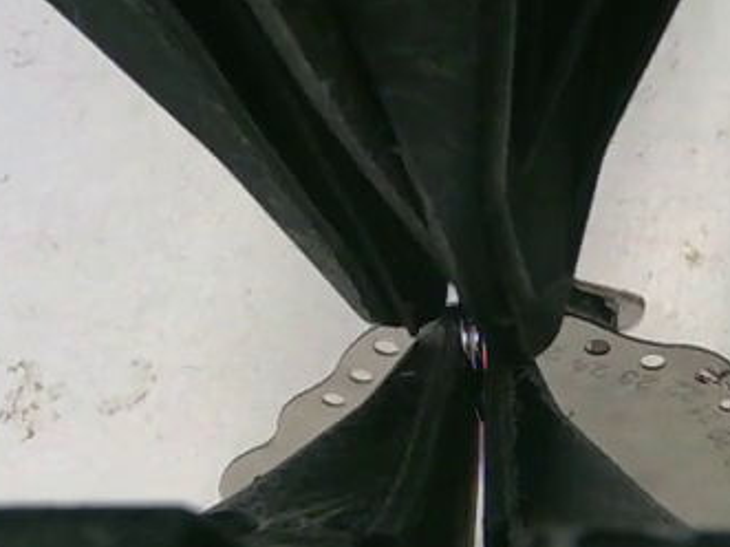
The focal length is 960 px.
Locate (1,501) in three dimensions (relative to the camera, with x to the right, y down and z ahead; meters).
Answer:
(-0.133, 0.084, 0.381)

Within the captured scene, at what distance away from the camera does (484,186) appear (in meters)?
0.090

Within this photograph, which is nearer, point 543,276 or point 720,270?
point 543,276

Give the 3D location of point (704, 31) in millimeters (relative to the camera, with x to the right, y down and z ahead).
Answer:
(139, -99, 373)

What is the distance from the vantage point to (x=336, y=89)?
0.082 metres

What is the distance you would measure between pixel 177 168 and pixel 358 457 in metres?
0.364

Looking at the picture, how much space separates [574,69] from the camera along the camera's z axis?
95 millimetres

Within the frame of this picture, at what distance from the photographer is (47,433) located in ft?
1.279

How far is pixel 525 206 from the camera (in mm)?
98

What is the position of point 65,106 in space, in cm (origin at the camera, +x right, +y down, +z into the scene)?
(-14.5, -8.3, 49.4)

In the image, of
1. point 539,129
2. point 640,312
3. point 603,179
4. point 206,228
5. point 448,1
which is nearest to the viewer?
point 448,1

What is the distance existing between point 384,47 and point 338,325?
0.290m

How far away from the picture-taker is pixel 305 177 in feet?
0.345

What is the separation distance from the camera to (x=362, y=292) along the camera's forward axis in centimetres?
12.3

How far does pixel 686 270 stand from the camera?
0.323m

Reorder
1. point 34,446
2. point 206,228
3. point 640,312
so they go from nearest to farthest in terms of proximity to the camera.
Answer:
point 640,312
point 34,446
point 206,228

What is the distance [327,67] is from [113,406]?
0.325 meters

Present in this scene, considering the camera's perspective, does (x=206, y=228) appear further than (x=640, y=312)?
Yes

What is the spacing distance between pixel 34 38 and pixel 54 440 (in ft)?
0.807

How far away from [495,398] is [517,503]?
0.032 m

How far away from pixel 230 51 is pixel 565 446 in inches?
1.96

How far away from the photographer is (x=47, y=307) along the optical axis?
42.5 centimetres
